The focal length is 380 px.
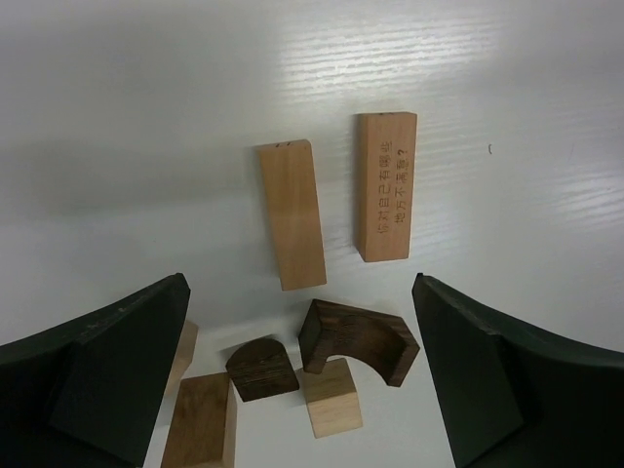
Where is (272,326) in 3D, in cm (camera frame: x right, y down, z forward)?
(-2.5, 5.4, 22.4)

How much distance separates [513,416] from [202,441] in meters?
0.168

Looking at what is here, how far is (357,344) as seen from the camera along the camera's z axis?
8.93 inches

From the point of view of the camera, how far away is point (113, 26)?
0.157 metres

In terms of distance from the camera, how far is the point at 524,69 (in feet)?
0.619

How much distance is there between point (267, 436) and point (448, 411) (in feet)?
0.606

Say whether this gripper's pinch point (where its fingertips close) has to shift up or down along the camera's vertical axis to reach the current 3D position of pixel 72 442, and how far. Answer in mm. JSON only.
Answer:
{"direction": "down", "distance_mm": 25}

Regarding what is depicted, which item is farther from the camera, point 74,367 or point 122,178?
point 122,178

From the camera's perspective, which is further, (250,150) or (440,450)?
(440,450)

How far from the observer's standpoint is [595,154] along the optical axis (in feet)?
0.698

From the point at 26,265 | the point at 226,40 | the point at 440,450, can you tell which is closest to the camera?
the point at 226,40

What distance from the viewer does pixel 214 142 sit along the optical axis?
0.591 ft

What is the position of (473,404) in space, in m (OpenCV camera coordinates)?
(0.038, 0.041, 0.092)

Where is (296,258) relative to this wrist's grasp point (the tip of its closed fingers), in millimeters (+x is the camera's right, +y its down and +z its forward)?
(-3, -6, 47)

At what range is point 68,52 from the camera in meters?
0.158

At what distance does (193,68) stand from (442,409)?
0.164 meters

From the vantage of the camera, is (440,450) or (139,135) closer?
(139,135)

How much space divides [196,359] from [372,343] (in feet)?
0.343

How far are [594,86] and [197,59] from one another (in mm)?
200

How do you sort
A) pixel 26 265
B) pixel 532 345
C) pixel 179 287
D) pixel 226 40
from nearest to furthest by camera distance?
pixel 532 345
pixel 179 287
pixel 226 40
pixel 26 265

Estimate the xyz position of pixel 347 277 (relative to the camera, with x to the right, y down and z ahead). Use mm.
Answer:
(18, 25, 219)

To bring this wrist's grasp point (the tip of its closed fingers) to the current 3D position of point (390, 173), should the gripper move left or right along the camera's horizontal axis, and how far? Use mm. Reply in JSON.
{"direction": "right", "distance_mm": 43}

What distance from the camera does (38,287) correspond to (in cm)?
19.4

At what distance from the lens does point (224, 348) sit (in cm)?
22.5

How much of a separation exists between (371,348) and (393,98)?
0.139 m

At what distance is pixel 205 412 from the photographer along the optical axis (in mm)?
207

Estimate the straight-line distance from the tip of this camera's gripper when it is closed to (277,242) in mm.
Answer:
47
